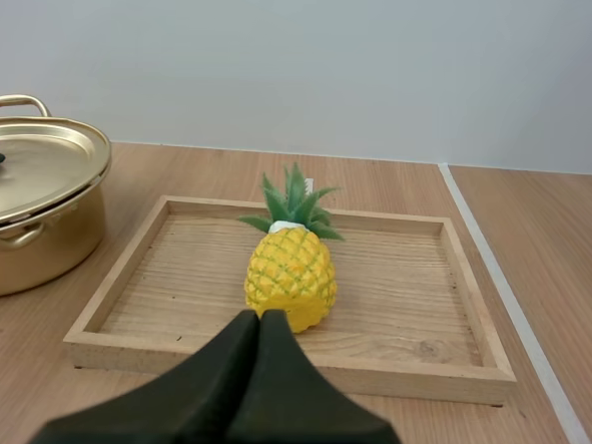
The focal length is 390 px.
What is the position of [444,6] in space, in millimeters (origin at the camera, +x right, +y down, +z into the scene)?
(146, -212, 376)

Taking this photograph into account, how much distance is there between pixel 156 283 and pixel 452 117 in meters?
0.362

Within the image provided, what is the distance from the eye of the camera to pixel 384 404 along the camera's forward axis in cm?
22.8

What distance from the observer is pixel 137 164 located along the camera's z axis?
451 mm

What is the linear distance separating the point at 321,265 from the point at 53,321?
190 millimetres

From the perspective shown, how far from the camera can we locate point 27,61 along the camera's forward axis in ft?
1.462

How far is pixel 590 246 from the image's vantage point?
13.97 inches

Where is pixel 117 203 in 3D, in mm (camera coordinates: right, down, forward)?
(-175, -18, 387)

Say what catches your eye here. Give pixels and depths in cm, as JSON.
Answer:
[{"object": "gold pot", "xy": [33, 219], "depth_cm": 25.0}, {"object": "wooden tray", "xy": [405, 308], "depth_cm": 27.8}, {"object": "yellow pineapple", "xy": [290, 268], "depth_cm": 22.7}]

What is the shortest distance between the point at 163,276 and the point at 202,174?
16.9cm

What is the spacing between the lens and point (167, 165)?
451 millimetres

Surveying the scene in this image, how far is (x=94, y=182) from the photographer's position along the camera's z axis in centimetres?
28.6

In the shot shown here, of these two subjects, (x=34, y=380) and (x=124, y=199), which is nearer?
(x=34, y=380)

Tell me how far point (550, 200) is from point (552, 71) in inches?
5.44

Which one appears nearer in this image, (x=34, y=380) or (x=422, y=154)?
(x=34, y=380)

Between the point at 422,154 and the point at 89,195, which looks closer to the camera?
the point at 89,195

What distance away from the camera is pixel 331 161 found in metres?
0.474

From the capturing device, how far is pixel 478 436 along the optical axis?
213 millimetres
